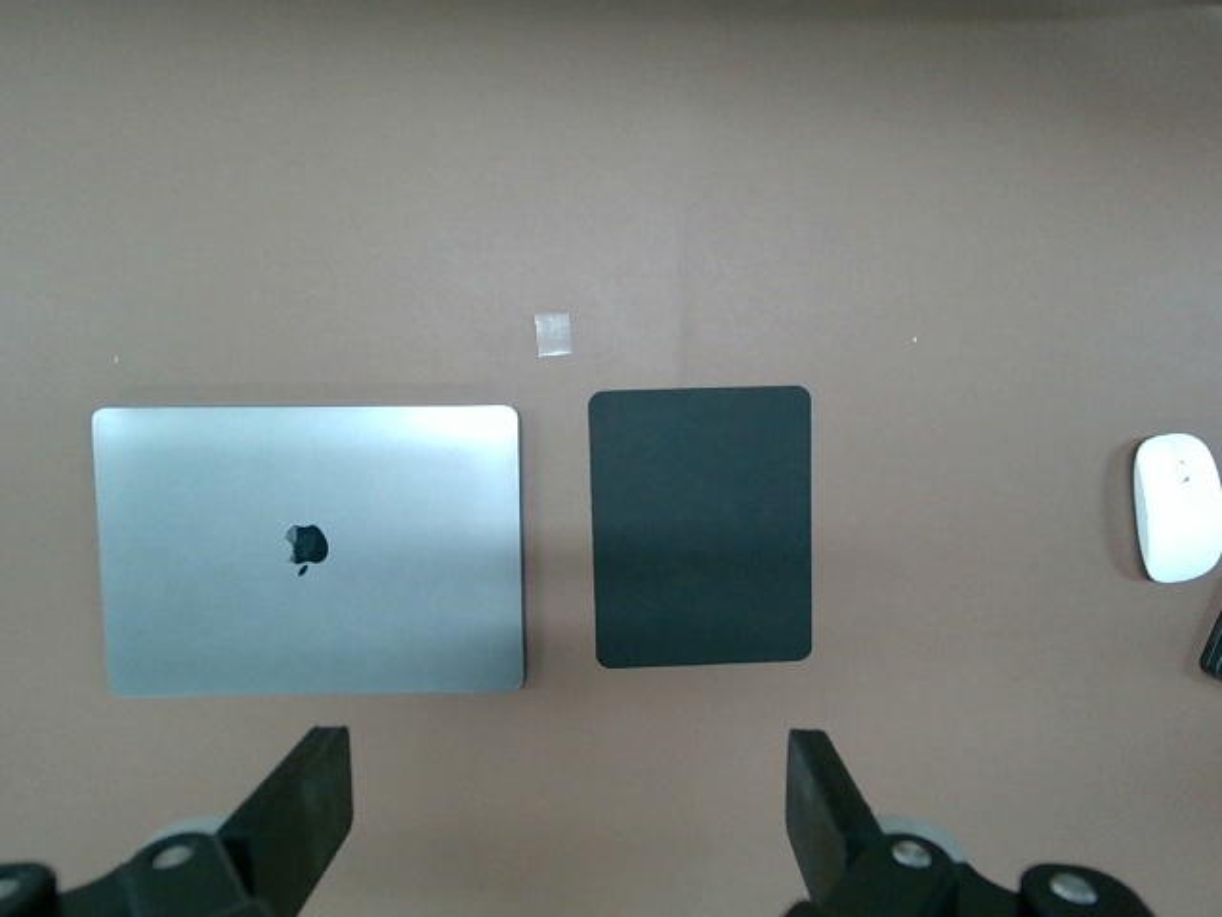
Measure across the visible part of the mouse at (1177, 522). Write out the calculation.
True size ≈ 11.2 cm
Endpoints: (1177, 434), (1177, 581)
Apparent size = 581 - 434 = 147 px
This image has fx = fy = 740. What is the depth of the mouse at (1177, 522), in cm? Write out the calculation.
Depth = focal length · true size / apparent size = 740 · 11.2 / 147 = 56.4 cm
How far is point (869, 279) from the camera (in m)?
0.537
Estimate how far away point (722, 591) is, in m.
0.553
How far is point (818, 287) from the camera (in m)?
0.537
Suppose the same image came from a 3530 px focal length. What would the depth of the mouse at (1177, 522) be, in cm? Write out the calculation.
Depth = focal length · true size / apparent size = 3530 · 11.2 / 147 = 269.0 cm
